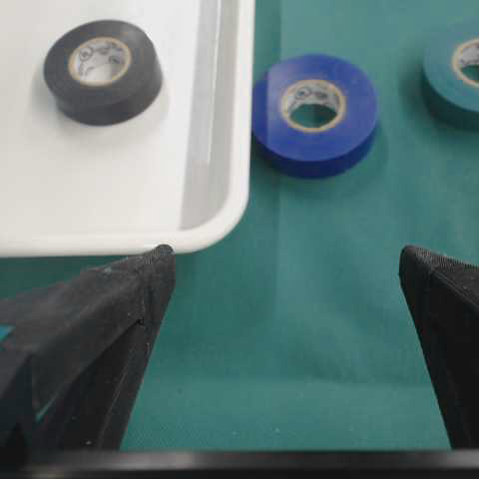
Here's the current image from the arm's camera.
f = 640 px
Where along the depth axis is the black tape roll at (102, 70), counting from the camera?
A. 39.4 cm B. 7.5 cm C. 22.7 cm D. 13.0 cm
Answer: A
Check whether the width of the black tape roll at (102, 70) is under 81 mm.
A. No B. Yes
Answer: B
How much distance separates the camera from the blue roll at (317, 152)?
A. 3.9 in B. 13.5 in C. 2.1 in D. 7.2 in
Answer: B
